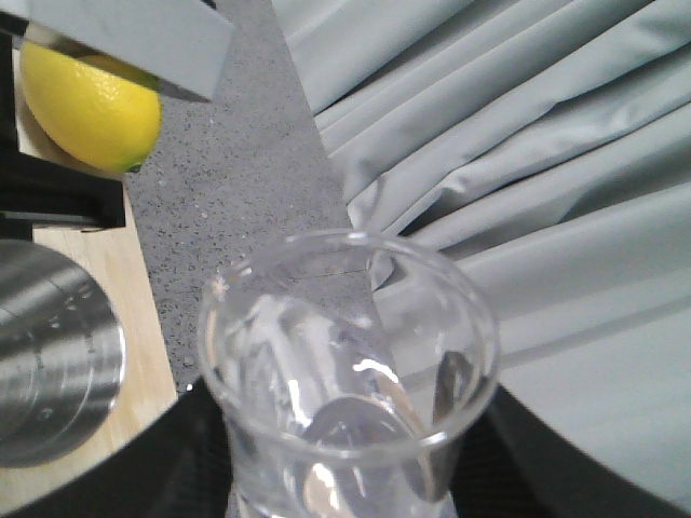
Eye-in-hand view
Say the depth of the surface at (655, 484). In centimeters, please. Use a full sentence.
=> The distance from the camera to the surface at (655, 484) is 48.5 cm.
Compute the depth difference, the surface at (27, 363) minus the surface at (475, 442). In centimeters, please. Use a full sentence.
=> How much farther the surface at (27, 363) is than the surface at (475, 442) from the camera: 3.1 cm.
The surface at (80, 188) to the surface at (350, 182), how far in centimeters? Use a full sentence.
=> The segment joining the surface at (80, 188) and the surface at (350, 182) has a length of 46.8 cm.
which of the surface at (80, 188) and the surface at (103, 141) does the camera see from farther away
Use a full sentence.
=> Out of the surface at (80, 188) and the surface at (103, 141), the one further from the camera is the surface at (103, 141).
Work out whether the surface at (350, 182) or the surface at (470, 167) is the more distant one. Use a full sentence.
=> In terms of distance to the camera, between the surface at (350, 182) and the surface at (470, 167) the larger belongs to the surface at (350, 182).
